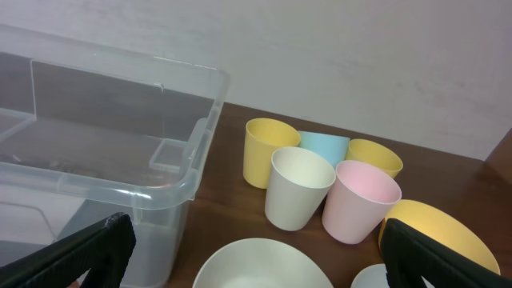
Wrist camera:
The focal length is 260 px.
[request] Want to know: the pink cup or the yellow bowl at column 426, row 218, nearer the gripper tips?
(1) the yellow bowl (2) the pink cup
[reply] 2
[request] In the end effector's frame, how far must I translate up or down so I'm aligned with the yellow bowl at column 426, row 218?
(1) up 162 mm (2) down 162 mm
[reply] 2
